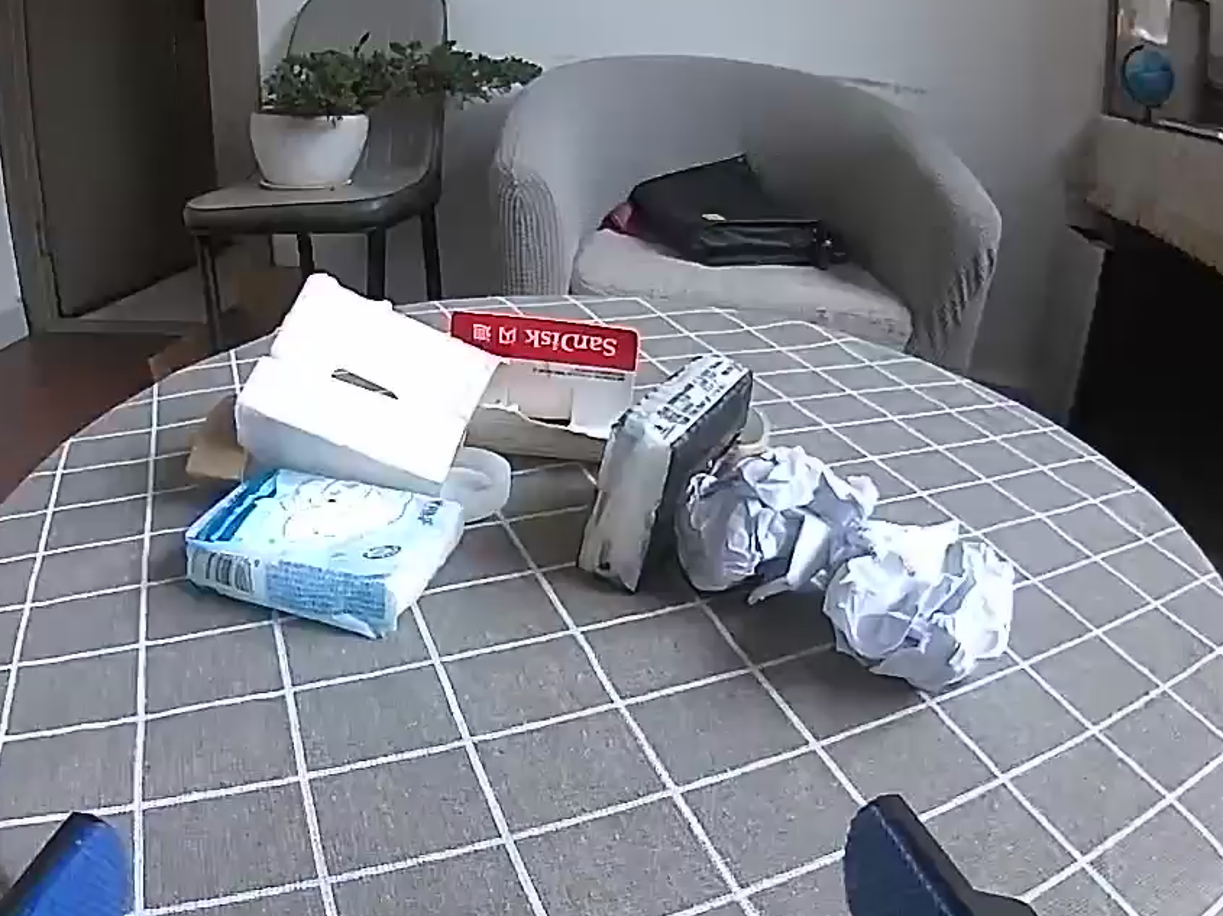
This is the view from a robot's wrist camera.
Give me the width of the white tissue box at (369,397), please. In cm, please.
7.4 cm
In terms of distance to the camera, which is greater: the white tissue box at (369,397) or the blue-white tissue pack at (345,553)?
the white tissue box
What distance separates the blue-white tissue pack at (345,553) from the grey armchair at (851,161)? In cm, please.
137.1 cm
